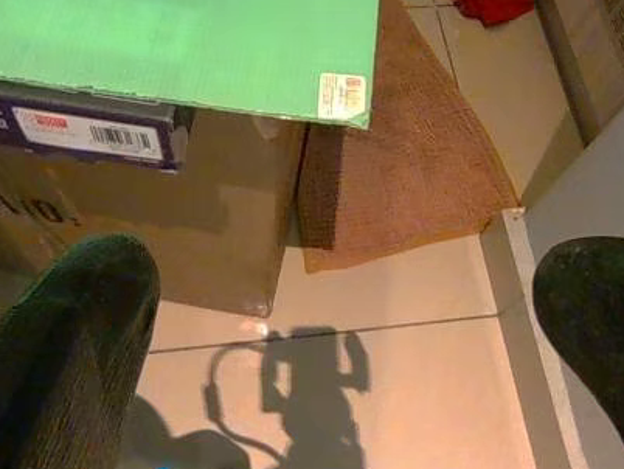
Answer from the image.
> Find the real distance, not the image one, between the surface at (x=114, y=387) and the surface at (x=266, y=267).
55.7 cm
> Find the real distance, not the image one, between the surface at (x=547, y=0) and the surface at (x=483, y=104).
19.1 cm
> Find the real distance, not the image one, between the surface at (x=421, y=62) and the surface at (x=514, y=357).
45.7 cm
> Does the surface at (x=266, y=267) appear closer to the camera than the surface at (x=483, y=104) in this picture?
yes
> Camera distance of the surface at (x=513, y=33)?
98.0 cm
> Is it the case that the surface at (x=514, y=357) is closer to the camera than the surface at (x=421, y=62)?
yes
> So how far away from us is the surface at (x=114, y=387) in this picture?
8.2 cm
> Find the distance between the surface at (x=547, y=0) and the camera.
94.0 cm
